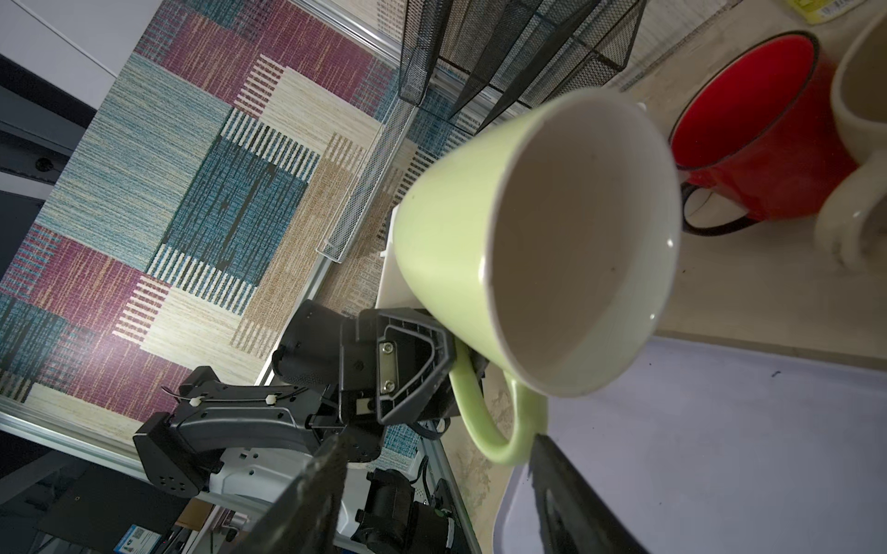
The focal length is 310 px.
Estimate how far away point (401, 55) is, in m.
0.599
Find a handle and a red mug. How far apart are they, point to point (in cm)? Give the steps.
Handle: at (506, 451), depth ≈ 10.9 cm
Red mug: at (756, 143), depth ≈ 18.7 cm
Gap across the image ≈ 21.3 cm
Depth gap = 18.7 − 10.9 = 7.8 cm
Distance = √(gap across the image² + depth gap²) = √(21.3² + 7.8²) = 22.7 cm
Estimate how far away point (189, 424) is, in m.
0.335
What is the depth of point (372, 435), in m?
0.291
